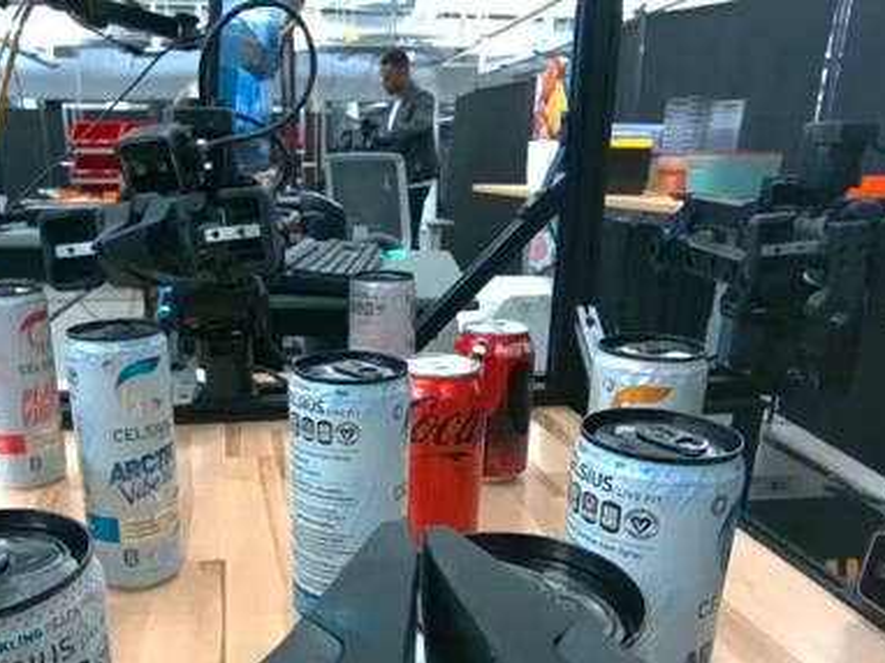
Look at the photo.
Gust hitting the black lid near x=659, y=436 on its centre-facing side: would it move right or left in the photo? Right.
Which sideways direction, right or left, would bring the gripper nearer to the black lid as the camera sees it? Right.
